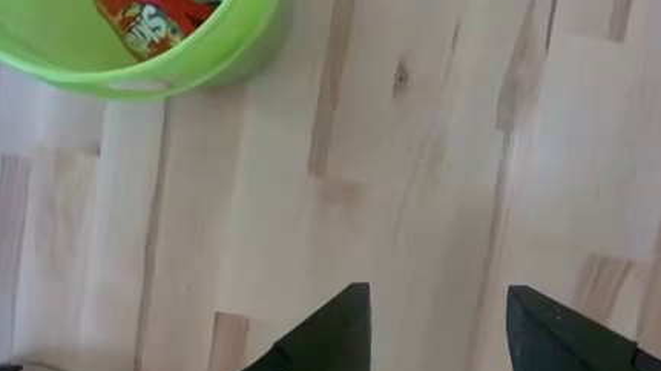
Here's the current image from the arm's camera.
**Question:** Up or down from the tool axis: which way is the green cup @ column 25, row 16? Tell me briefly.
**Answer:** You'd move up.

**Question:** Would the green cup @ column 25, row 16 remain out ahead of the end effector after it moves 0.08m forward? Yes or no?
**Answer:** yes

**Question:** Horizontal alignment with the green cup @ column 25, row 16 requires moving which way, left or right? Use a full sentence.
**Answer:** To bring the tool in line with the green cup @ column 25, row 16, nudge it left.

